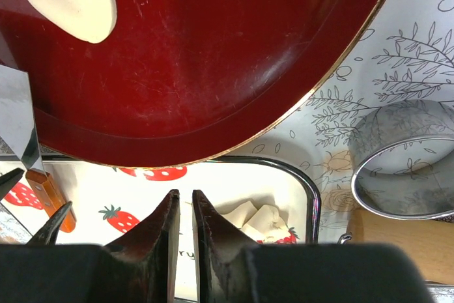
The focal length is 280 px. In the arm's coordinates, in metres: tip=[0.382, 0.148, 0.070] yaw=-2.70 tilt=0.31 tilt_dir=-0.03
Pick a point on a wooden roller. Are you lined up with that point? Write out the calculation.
Wooden roller: at (426, 238)
Spot straight below the gripper: (207, 137)
Gap right in the picture ~ 0.146 m
Gap up in the picture ~ -0.044 m
Picture right, in the arm's axes = (cos(yaw), sin(yaw)) = (cos(-2.70), sin(-2.70)) = (-0.904, -0.427)
Picture up, in the arm's axes = (-sin(yaw), cos(yaw)) = (0.427, -0.904)
Move = gap right * picture right + gap up * picture up = 0.146 * (-0.904, -0.427) + (-0.044) * (0.427, -0.904) = (-0.151, -0.023) m
Goal = tip + move = (0.382, 0.148) + (-0.151, -0.023) = (0.231, 0.125) m
Distance to move = sqrt((-0.151)**2 + (-0.023)**2) = 0.153 m
Lined up (within 0.02 m)? 0.153 >= 0.02, so no
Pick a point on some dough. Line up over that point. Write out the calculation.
Dough: at (85, 17)
Spot straight below the gripper: (207, 137)
Gap right in the picture ~ -0.077 m
Gap up in the picture ~ 0.067 m
Picture right, in the arm's axes = (cos(yaw), sin(yaw)) = (cos(-2.70), sin(-2.70)) = (-0.904, -0.427)
Picture up, in the arm's axes = (-sin(yaw), cos(yaw)) = (0.427, -0.904)
Move = gap right * picture right + gap up * picture up = -0.077 * (-0.904, -0.427) + 0.067 * (0.427, -0.904) = (0.098, -0.028) m
Goal = tip + move = (0.382, 0.148) + (0.098, -0.028) = (0.480, 0.120) m
Distance to move = sqrt(0.098**2 + (-0.028)**2) = 0.102 m
Lined up already (within 0.02 m)? 0.102 >= 0.02, so no
